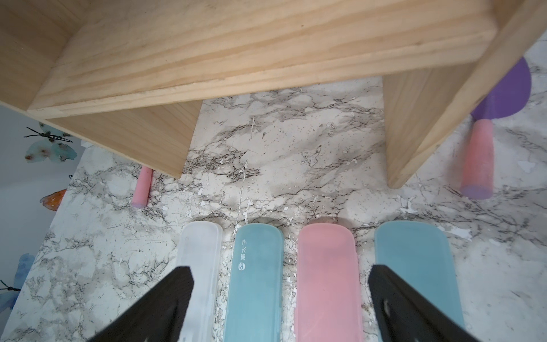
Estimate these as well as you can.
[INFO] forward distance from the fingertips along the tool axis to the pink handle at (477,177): 124 millimetres
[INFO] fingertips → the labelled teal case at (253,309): 204 millimetres
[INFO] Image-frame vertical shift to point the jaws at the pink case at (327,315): Down
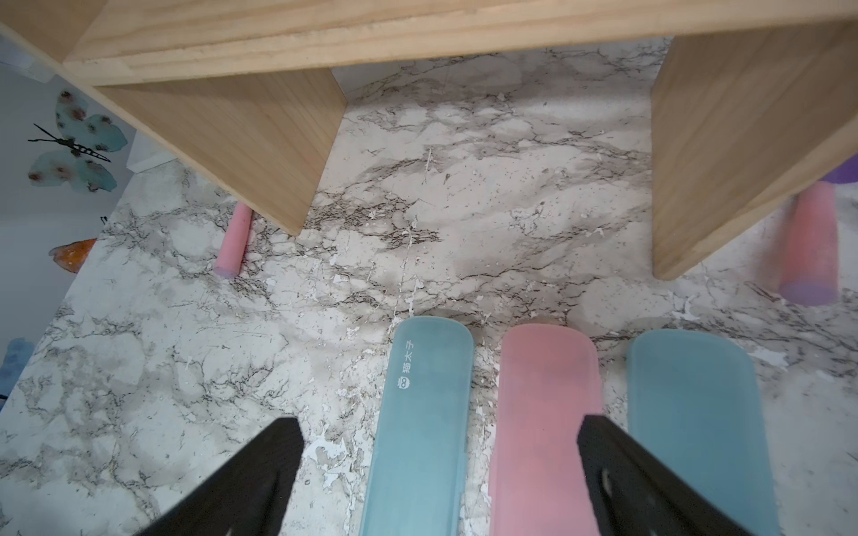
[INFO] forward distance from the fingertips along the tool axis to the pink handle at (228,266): 250 millimetres
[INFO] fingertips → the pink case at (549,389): 167 millimetres
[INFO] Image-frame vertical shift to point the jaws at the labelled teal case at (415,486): Down
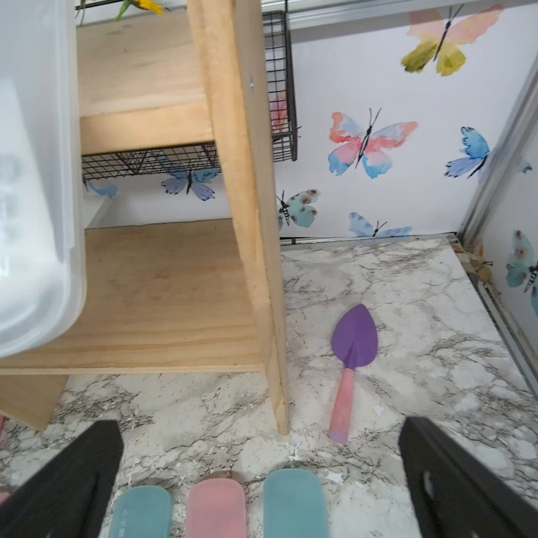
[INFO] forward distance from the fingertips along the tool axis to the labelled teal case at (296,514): 141 millimetres
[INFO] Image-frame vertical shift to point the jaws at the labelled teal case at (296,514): Down
